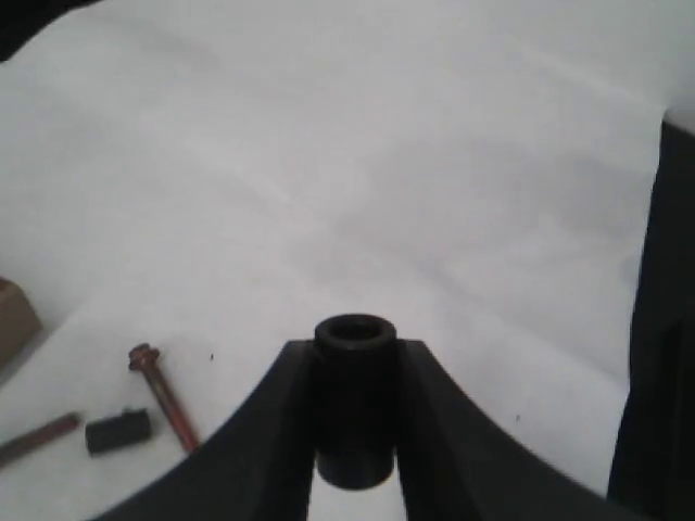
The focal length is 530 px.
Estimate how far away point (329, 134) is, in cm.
47.5
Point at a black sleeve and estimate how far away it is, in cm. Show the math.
Pixel: (354, 419)
Edge pixels: (354, 314), (360, 489)
Apparent span = √((360 - 354)² + (489 - 314)²) = 175 px
Real span ≈ 3.5 cm
Distance from the camera = focal length × real span / apparent span = 530 × 3.5 / 175 = 10.6 cm
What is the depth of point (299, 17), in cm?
55.6
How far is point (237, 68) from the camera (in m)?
0.498
